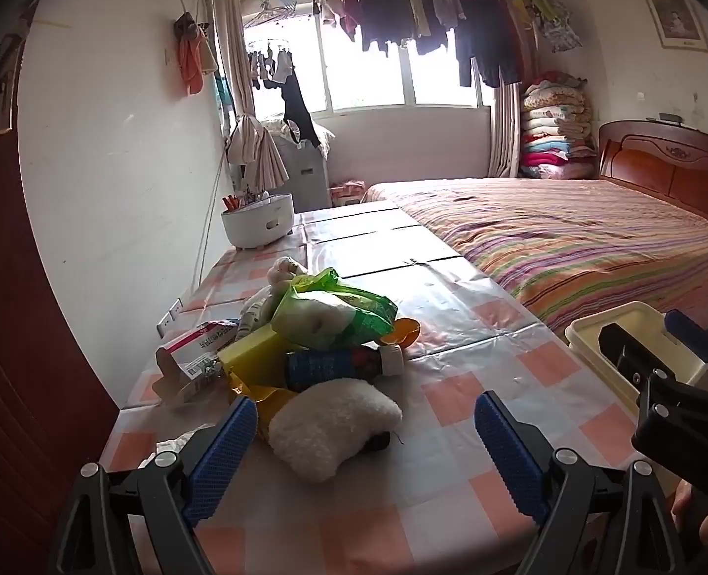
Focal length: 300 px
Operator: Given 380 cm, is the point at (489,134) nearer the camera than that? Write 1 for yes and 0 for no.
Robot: 1
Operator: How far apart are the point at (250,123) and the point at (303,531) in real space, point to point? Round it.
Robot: A string stretched from the point at (250,123) to the point at (303,531) would measure 189 cm.
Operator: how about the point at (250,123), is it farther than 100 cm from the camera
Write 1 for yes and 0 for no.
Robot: 1
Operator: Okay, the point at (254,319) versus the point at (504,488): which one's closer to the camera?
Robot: Of the two, the point at (254,319) and the point at (504,488), the one nearest the camera is the point at (504,488).
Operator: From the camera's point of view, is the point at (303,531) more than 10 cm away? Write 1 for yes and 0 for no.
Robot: 1
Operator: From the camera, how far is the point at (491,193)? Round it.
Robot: The point at (491,193) sits 111 cm from the camera.
